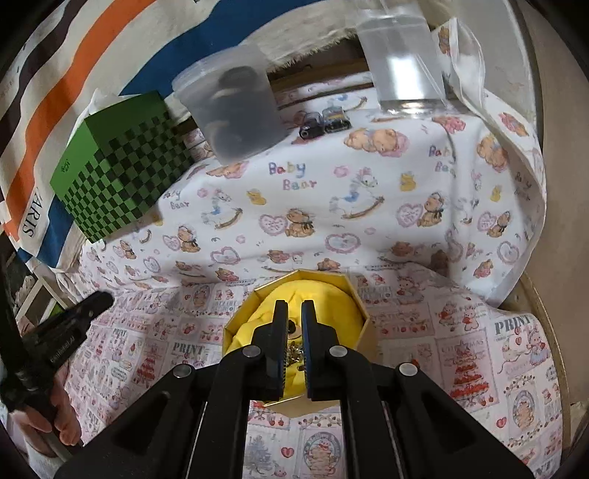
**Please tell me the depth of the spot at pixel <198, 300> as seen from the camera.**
27.9 cm.

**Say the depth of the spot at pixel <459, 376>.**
12.4 cm.

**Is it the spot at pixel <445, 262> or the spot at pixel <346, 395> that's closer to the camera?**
The spot at pixel <346, 395>.

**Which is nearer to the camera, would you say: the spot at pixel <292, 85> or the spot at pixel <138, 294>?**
The spot at pixel <292, 85>.

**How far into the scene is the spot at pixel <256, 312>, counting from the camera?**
20.7 cm.

